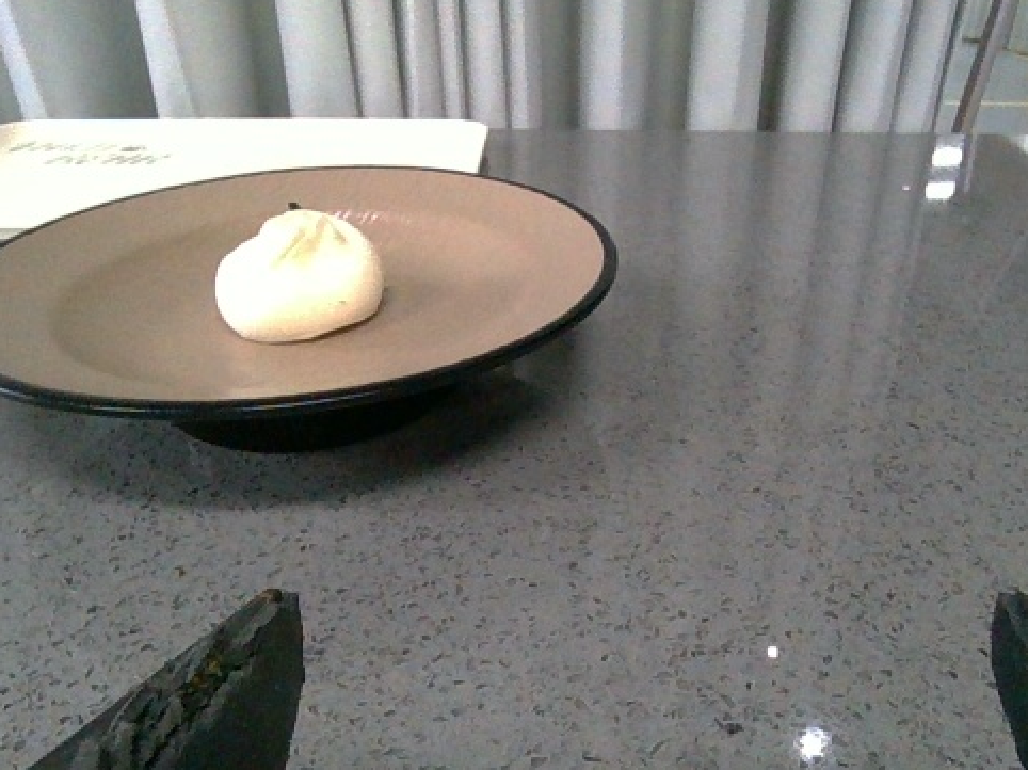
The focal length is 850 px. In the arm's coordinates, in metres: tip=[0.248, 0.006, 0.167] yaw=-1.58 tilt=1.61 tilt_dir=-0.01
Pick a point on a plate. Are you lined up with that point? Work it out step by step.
Plate: at (86, 314)
Spot straight below the gripper: below the image
Offset right in the image ≈ -0.178 m
Offset up in the image ≈ 0.204 m
Image right, in the arm's axes = (cos(yaw), sin(yaw)) = (cos(-1.58), sin(-1.58)) = (-0.009, -1.000)
Image up, in the arm's axes = (-sin(yaw), cos(yaw)) = (1.000, -0.009)
Move = offset right × image right + offset up × image up = -0.178 × (-0.009, -1.000) + 0.204 × (1.000, -0.009) = (0.206, 0.176) m
New position = tip + move = (0.248, 0.006) + (0.206, 0.176) = (0.454, 0.182) m
Distance to move = √(0.206² + 0.176²) = 0.271 m
Lined up (within 0.02 m)? 0.271 ≥ 0.02, so no
